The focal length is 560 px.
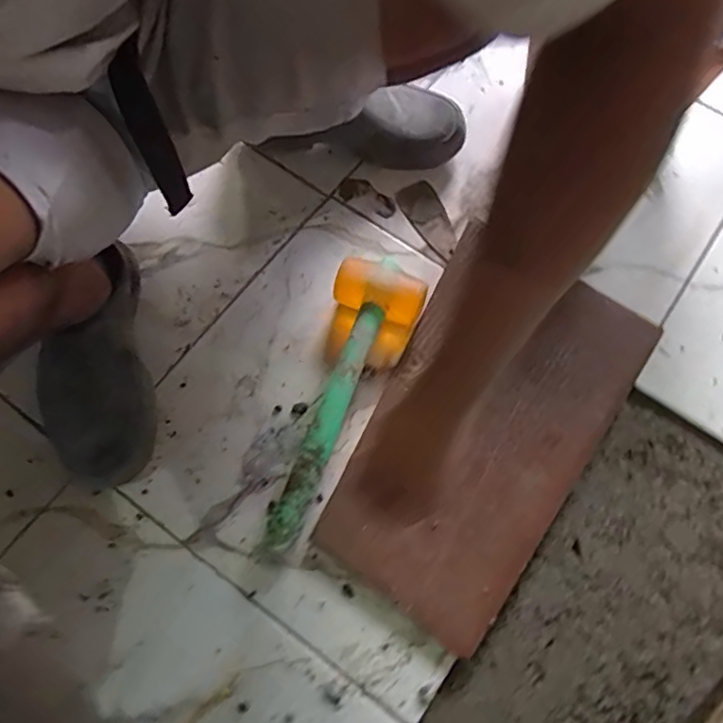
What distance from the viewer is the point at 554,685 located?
493mm

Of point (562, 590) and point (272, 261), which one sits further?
point (272, 261)

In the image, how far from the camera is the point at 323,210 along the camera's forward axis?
0.673m

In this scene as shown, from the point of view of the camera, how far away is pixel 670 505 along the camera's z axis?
0.543 metres

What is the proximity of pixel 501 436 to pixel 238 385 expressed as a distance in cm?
27.8

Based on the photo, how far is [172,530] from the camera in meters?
0.541

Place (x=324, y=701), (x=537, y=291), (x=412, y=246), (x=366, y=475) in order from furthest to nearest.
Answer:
(x=412, y=246), (x=324, y=701), (x=366, y=475), (x=537, y=291)

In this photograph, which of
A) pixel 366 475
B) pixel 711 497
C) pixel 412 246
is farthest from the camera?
pixel 412 246

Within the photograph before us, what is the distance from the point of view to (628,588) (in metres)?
0.515

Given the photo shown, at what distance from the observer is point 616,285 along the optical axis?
620mm

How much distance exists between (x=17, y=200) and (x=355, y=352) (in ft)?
1.061

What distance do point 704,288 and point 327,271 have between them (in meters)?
0.433

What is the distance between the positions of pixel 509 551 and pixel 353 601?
0.506 feet

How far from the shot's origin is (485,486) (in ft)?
1.755

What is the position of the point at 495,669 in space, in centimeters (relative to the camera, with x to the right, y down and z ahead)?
(12.4, 28.3, 49.7)

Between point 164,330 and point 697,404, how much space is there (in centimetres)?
57.9

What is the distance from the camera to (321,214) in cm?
67.1

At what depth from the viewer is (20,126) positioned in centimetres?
31.5

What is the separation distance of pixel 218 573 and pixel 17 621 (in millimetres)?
275

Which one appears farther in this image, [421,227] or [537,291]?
[421,227]

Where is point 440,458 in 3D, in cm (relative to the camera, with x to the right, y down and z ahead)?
(5.6, 6.9, 38.9)

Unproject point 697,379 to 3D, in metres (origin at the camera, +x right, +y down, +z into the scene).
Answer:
(0.363, 0.019, 0.586)

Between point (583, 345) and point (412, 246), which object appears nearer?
point (583, 345)
